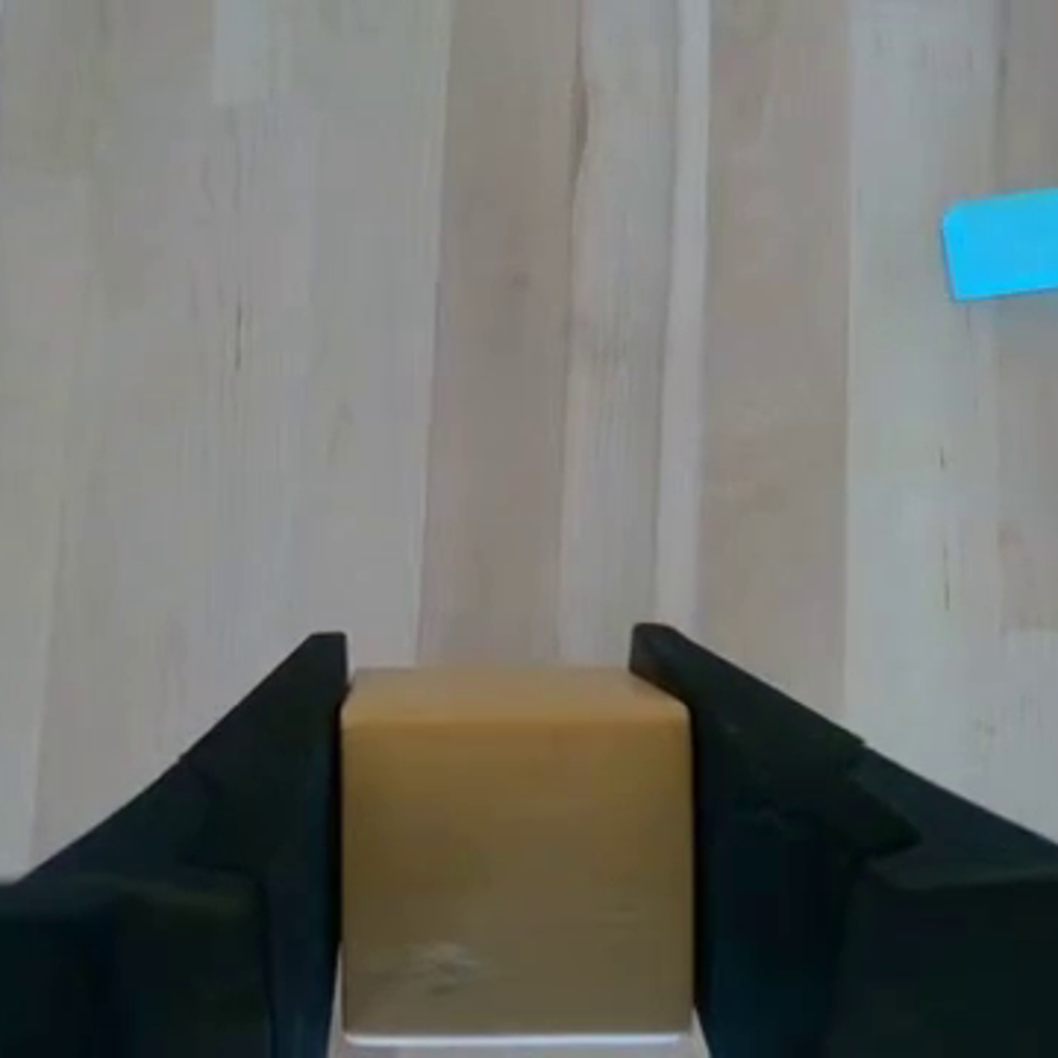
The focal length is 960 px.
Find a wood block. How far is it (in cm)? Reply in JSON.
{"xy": [512, 839], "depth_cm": 8.2}
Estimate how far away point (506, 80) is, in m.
0.35
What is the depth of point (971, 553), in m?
0.31
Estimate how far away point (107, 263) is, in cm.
37.4
